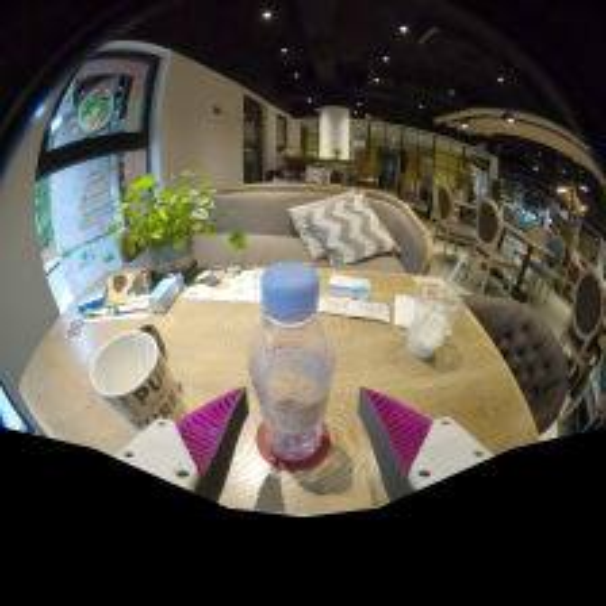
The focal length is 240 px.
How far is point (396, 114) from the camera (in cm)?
385.9
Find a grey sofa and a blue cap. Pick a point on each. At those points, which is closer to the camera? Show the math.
Grey sofa: pixel (271, 223), depth ≈ 144.9 cm
Blue cap: pixel (290, 280), depth ≈ 11.6 cm
Comparison: 11.6 < 144.9
Answer: blue cap
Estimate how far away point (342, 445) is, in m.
0.247
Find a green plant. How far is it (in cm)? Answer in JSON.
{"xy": [166, 212], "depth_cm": 45.4}
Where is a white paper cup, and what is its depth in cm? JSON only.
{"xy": [128, 371], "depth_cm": 20.9}
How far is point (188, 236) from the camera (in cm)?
53.4
